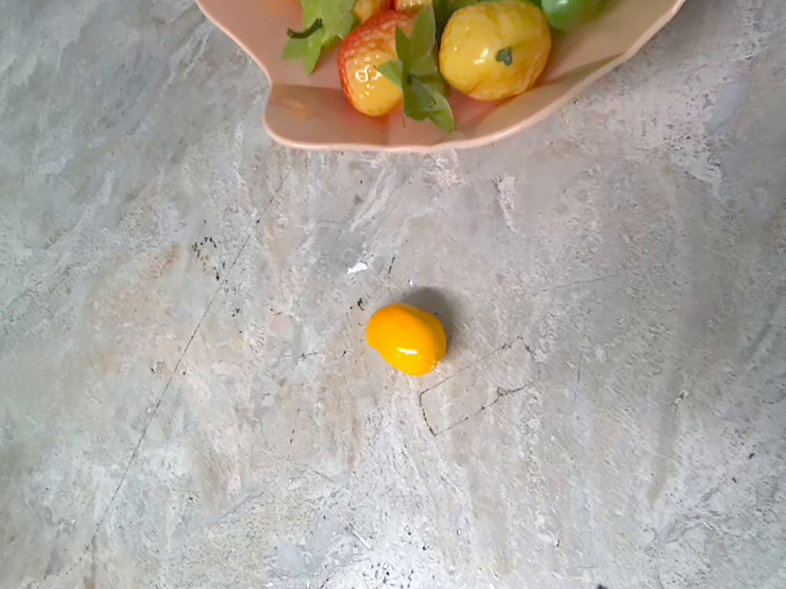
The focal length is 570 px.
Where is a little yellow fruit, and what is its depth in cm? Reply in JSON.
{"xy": [401, 333], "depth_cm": 23.8}
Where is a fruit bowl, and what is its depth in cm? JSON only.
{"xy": [311, 117], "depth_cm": 23.0}
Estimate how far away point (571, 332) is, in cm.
22.9
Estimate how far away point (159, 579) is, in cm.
30.4
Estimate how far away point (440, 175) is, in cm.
26.8
